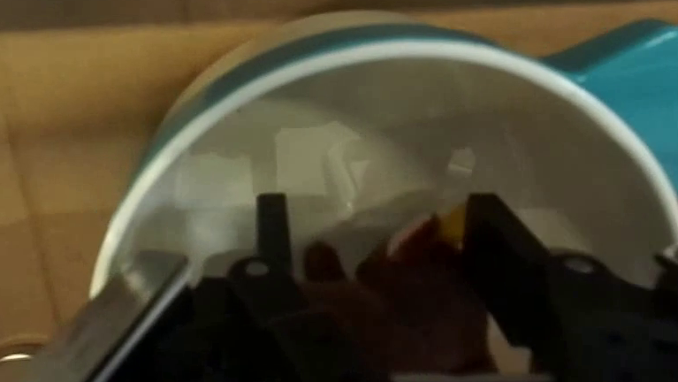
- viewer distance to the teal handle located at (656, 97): 16.5cm
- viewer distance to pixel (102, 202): 18.6cm
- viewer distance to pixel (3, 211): 18.2cm
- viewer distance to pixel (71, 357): 9.6cm
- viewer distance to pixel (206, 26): 16.9cm
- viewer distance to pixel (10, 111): 17.1cm
